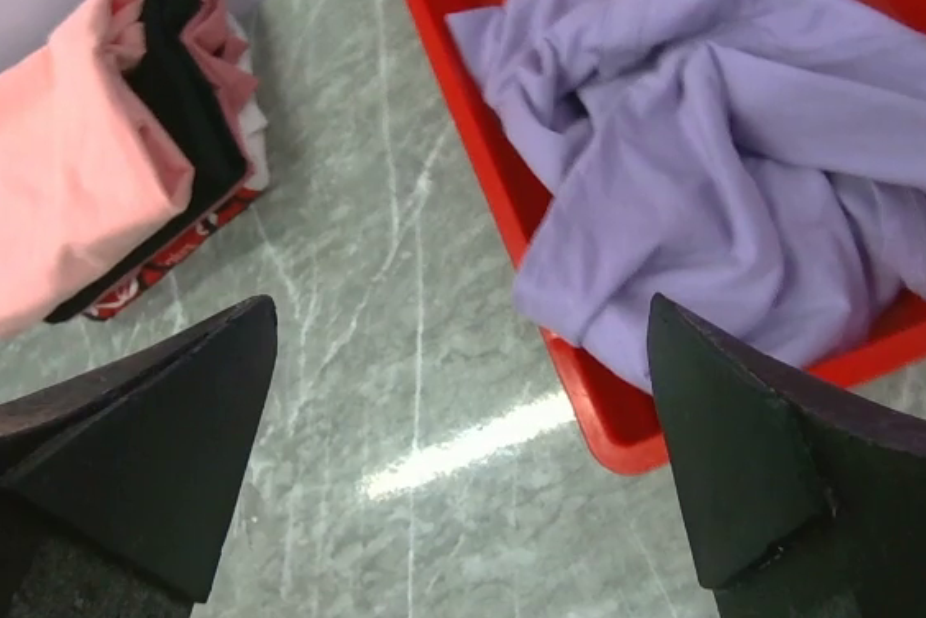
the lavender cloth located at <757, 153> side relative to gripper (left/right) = right
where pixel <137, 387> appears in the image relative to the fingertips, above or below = below
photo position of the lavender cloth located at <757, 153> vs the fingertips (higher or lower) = higher
